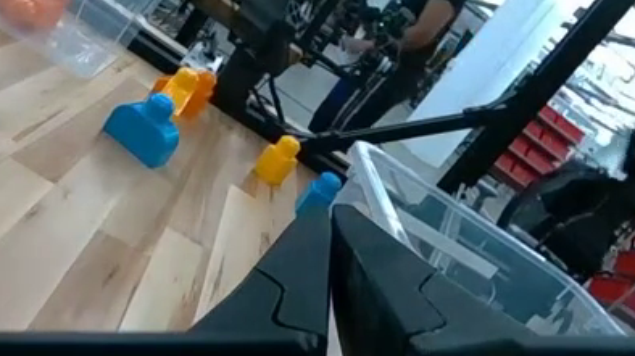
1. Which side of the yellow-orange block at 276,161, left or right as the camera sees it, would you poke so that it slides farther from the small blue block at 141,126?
Left
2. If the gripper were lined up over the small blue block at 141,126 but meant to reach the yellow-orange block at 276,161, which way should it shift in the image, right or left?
Right
